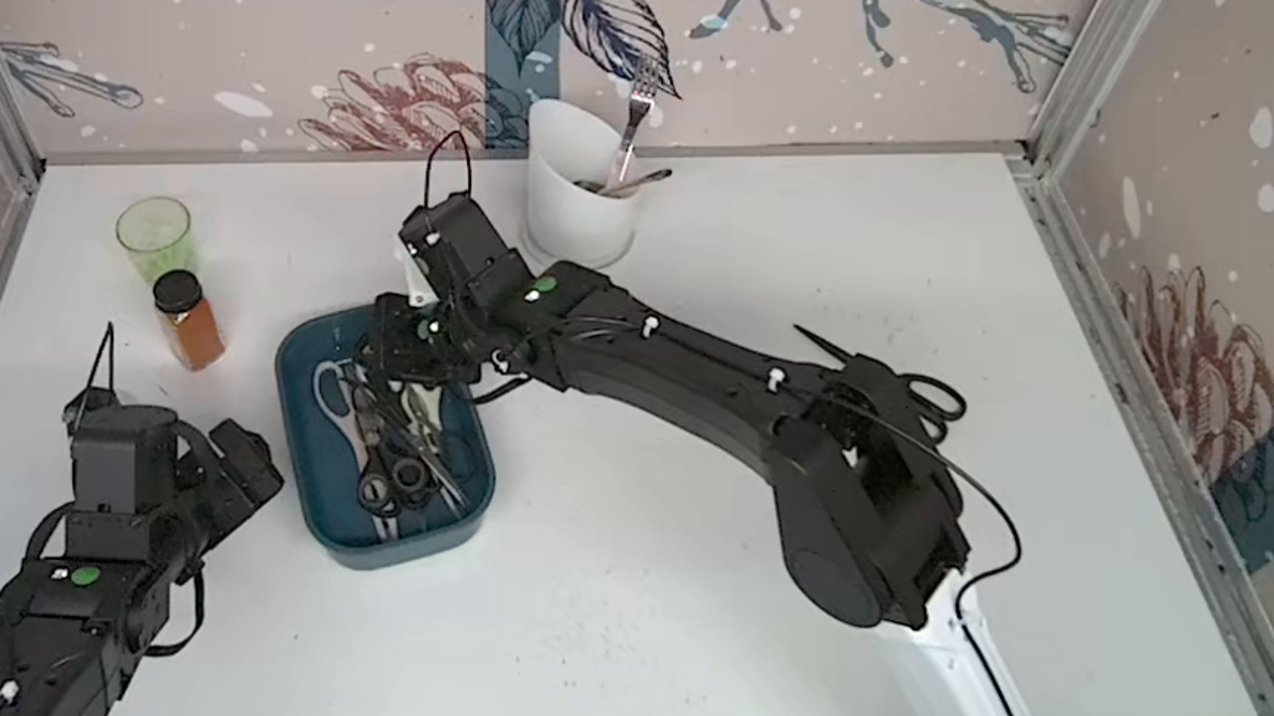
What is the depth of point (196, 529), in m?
0.741
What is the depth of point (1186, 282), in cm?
103.7
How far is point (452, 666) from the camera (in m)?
0.880
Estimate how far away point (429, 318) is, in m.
0.843
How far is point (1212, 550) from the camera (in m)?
0.978
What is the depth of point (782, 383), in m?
0.607
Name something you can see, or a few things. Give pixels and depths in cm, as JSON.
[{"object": "pink kitchen scissors", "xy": [339, 385], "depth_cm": 101.7}, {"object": "orange spice bottle", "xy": [190, 320], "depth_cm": 100.2}, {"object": "green glass cup", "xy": [159, 233], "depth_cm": 111.6}, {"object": "utensils in cup", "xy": [619, 181], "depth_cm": 108.9}]
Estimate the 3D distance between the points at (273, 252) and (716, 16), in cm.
54.5
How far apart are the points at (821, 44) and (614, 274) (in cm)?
35.8
